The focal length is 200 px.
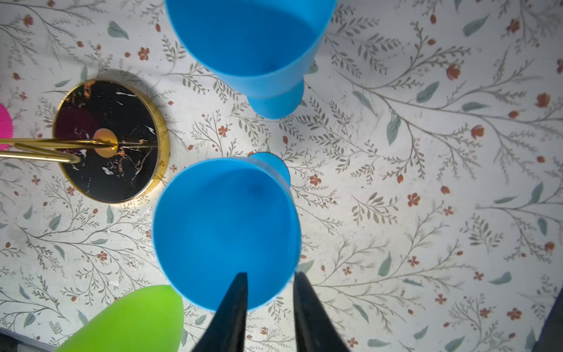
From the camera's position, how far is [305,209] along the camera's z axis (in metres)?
0.270

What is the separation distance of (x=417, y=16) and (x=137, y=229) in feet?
1.494

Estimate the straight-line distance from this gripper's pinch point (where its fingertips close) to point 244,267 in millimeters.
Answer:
69

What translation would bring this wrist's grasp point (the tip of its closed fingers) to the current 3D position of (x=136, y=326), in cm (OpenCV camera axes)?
(-10.4, 6.3, 5.9)

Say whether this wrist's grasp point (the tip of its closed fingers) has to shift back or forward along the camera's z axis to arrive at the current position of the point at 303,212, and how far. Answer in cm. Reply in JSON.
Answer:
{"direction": "forward", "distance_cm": 17.6}

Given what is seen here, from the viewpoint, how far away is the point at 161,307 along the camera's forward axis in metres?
0.182

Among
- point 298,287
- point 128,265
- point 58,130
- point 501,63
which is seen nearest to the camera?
point 298,287

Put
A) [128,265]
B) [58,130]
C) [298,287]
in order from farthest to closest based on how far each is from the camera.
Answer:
[128,265]
[58,130]
[298,287]

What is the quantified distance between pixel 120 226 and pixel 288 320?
0.930ft

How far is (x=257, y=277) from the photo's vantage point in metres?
0.146

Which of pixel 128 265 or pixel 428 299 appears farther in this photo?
pixel 128 265

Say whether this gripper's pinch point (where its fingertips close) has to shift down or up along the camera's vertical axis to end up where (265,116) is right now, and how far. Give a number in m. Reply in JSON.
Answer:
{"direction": "up", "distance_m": 0.119}

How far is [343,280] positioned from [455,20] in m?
0.332

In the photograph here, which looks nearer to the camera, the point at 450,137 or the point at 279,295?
the point at 450,137

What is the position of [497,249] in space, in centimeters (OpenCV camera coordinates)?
(29.2, 9.4, 25.4)

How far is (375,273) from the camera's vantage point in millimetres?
271

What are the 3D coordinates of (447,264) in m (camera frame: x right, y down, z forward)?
(0.235, 0.115, 0.261)

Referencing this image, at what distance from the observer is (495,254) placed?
0.835 ft

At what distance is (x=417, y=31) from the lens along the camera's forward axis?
234 millimetres

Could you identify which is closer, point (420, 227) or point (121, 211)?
point (420, 227)

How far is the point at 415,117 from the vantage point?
245 mm

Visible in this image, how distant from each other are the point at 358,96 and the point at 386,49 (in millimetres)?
59

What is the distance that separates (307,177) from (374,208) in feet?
0.316

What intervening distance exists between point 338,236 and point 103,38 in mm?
408

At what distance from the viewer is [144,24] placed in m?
0.260

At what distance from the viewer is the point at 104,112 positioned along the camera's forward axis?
0.847ft

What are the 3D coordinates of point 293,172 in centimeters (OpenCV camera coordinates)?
(3.0, 0.1, 26.5)
